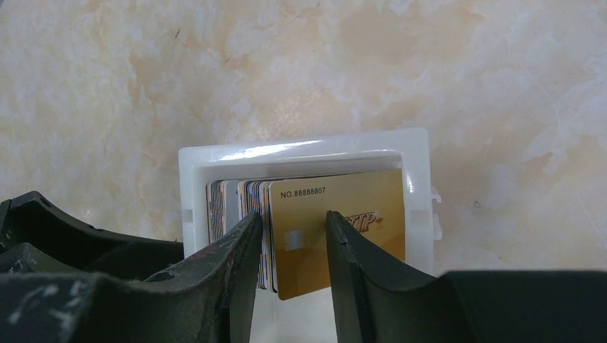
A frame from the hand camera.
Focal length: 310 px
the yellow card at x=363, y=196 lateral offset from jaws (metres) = right 0.032
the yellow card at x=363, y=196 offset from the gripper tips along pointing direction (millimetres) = 7
